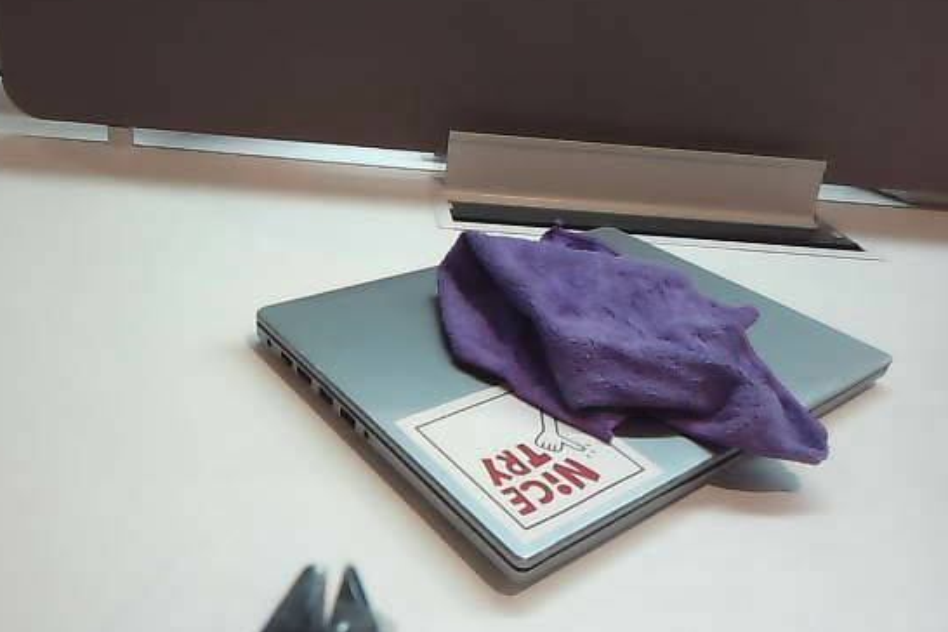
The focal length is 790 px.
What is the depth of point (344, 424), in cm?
40.4
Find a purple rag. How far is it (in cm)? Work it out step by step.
Pixel: (603, 335)
Edges: (438, 276), (820, 424)
Size in pixels = sqrt((820 - 438)^2 + (424 - 276)^2) = 410 px
Actual size: about 22.0 cm
Distance from the camera = focal length * actual size / size in pixels = 790 * 22.0 / 410 = 42.4 cm
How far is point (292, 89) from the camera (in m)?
0.749
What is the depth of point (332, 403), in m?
0.399
